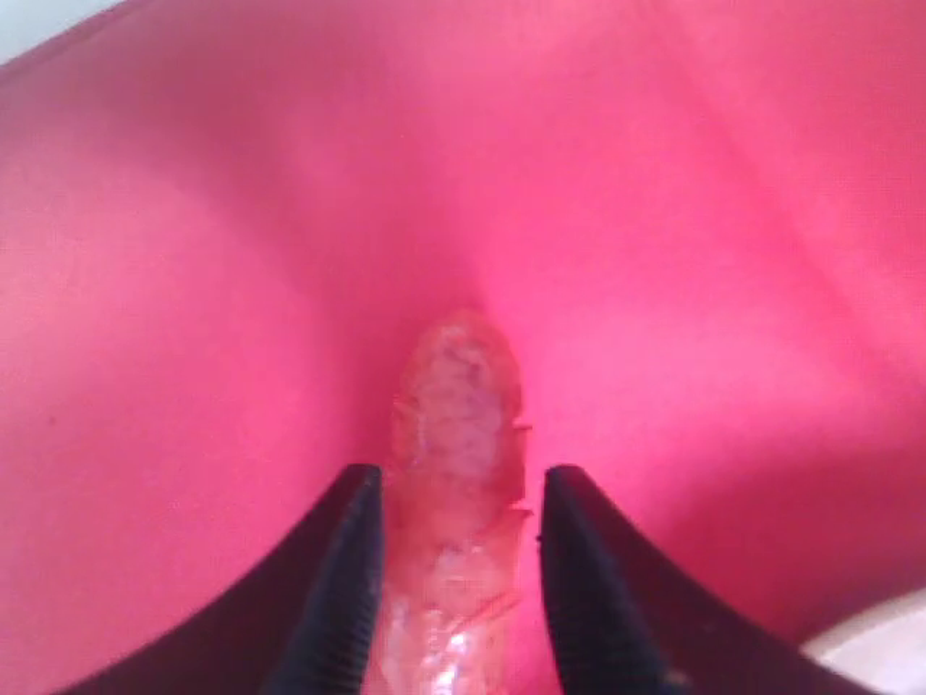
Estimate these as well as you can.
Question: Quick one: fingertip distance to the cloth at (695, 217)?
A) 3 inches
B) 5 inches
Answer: A)

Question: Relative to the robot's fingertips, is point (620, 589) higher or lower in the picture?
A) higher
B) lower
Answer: B)

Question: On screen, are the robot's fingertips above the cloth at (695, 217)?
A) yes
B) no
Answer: B)

